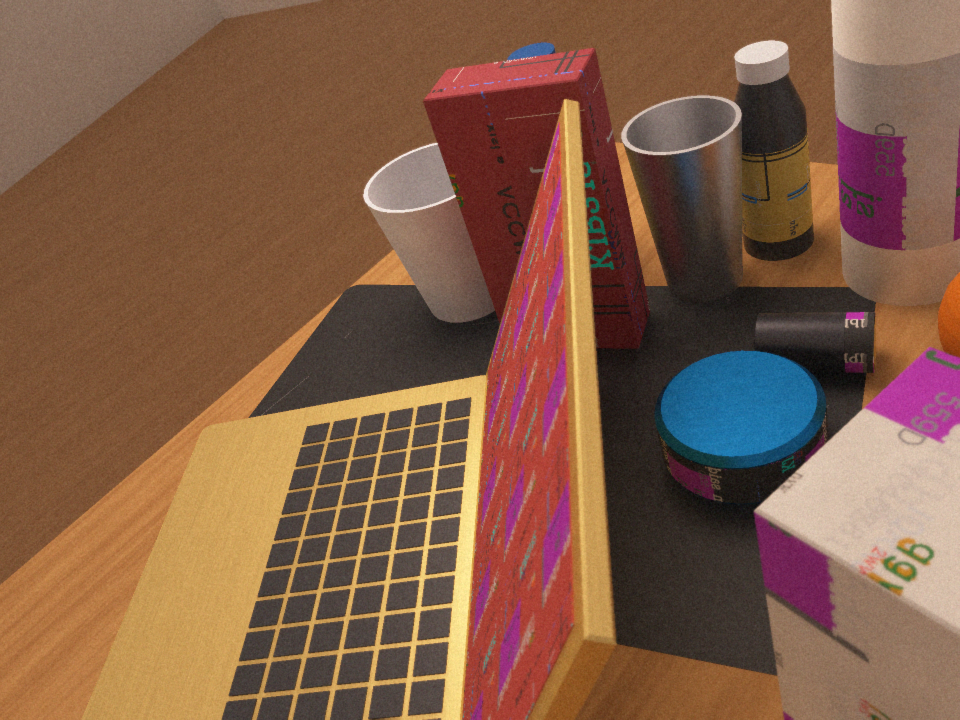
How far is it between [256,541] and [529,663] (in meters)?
0.28

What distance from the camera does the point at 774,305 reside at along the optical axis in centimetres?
55.7

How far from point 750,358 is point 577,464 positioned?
0.818 ft

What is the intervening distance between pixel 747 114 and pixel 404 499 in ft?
1.00

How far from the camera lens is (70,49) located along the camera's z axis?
141.83 inches

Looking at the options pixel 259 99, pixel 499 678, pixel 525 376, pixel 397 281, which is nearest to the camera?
pixel 499 678

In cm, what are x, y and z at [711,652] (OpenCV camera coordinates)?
(10.2, 12.9, 39.4)

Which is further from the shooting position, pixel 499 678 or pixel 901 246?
pixel 901 246

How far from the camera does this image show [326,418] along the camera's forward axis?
579mm

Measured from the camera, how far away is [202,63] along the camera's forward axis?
153.81 inches

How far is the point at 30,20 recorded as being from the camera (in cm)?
343.8

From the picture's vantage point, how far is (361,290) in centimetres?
71.1

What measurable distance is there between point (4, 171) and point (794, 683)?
3718 millimetres

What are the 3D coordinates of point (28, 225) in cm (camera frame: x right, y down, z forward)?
(-152.5, -45.4, 301.7)

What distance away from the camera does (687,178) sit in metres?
0.51

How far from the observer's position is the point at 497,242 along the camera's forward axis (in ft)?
1.77

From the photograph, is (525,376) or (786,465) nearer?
(525,376)
